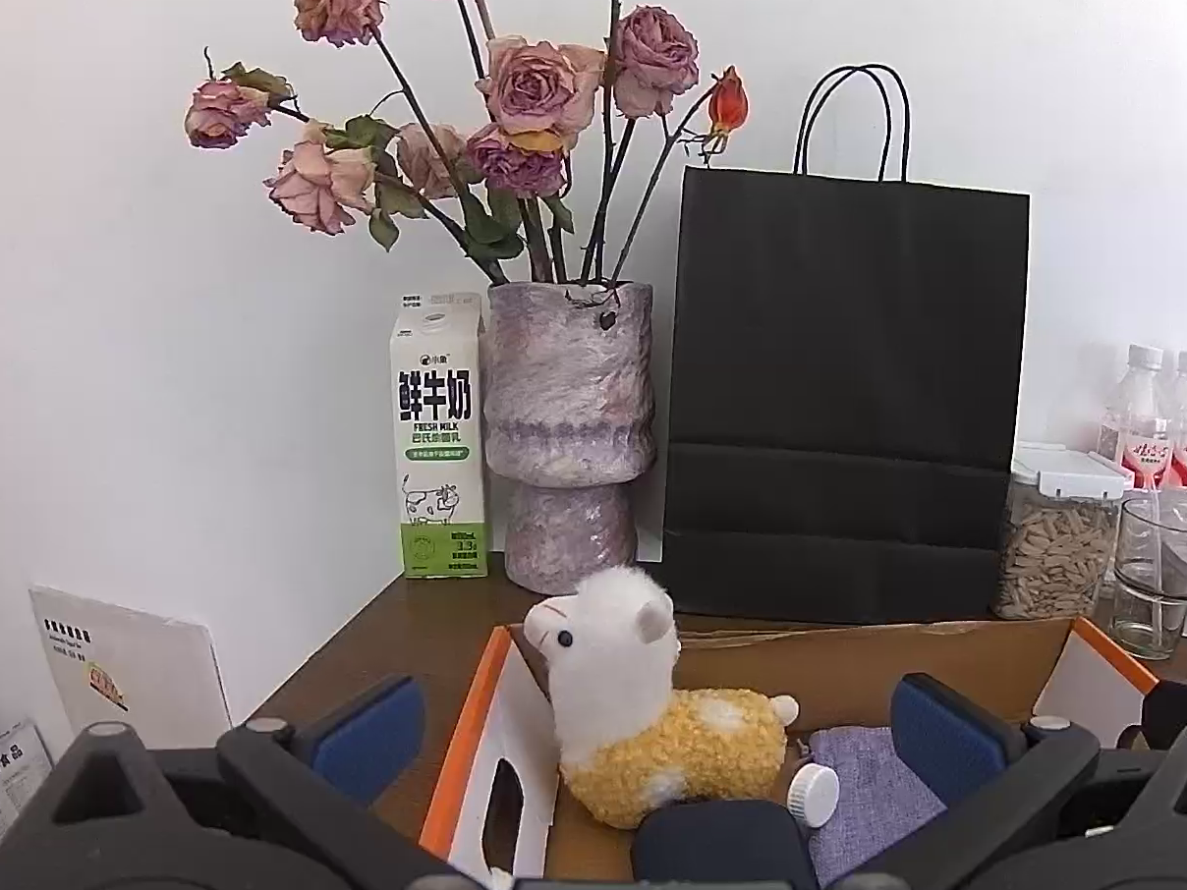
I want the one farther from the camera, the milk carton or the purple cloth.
the milk carton
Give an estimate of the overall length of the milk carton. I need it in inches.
9.1 inches
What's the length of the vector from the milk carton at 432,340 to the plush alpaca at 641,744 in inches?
14.7 inches
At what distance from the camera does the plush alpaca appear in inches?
11.9 inches
